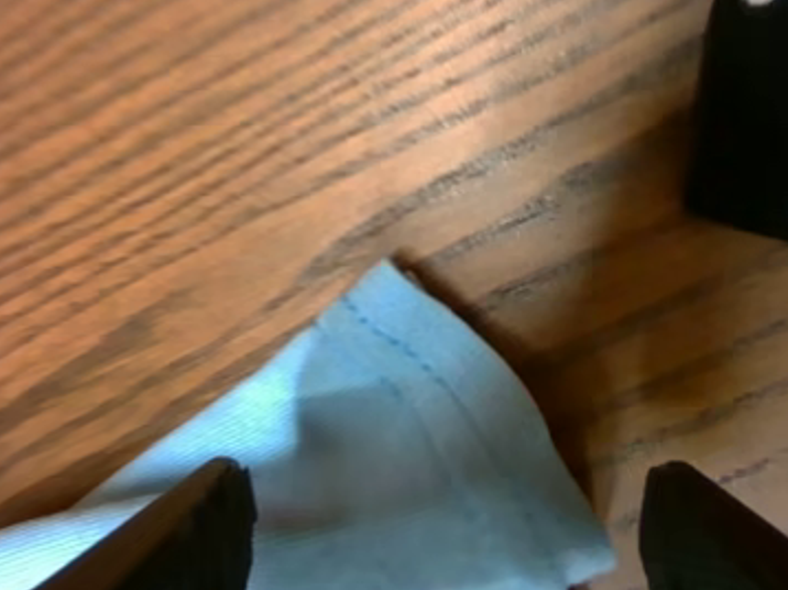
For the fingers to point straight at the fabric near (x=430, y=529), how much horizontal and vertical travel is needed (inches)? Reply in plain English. Relative to where the gripper currently aims, the fabric near (x=430, y=529) lies 0.1 inches left and 0.4 inches down.
